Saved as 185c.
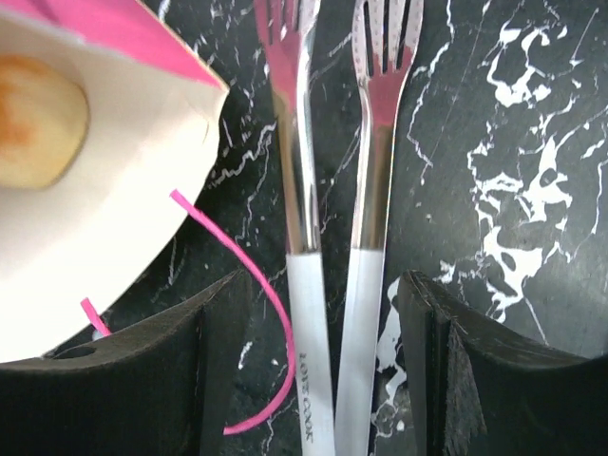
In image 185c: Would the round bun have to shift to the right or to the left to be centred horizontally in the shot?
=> Right
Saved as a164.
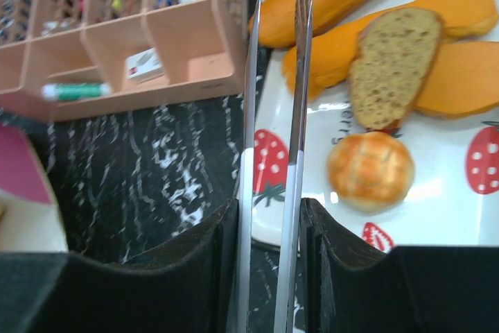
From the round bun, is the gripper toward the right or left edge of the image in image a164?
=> Left
